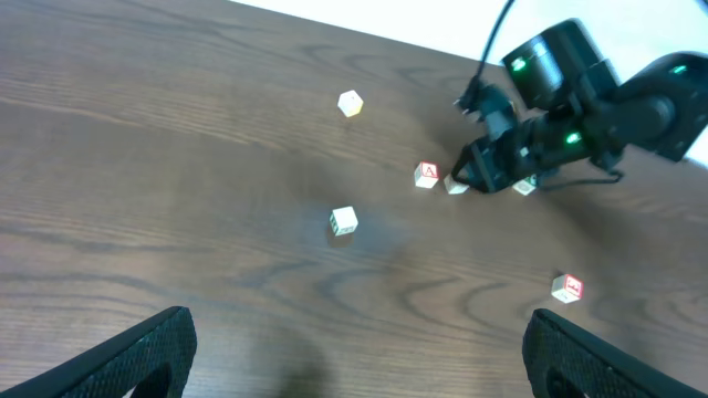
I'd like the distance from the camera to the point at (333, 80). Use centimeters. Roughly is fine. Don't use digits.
Sixty-eight centimetres
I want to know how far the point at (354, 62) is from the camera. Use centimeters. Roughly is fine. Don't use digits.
Seventy-two centimetres
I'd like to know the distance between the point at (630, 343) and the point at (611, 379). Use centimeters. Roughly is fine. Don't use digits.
Sixty-six centimetres
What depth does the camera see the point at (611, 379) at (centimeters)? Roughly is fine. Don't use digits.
Six centimetres
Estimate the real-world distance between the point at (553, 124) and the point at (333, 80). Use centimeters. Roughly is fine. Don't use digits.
Forty-four centimetres
